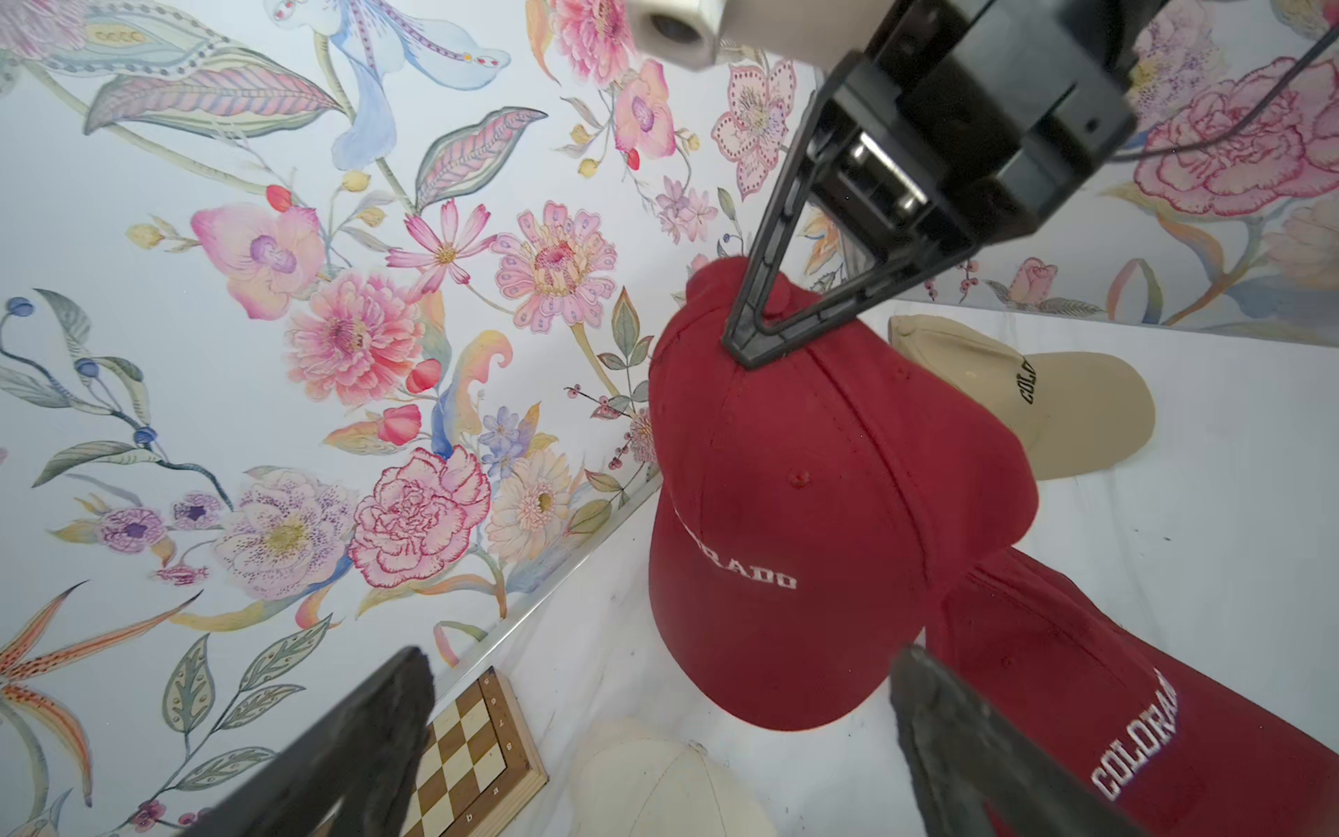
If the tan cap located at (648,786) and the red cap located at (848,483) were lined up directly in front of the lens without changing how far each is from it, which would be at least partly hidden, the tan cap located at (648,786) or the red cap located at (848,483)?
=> The tan cap.
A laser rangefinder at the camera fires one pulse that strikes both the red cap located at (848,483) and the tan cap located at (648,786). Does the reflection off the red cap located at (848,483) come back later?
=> No.
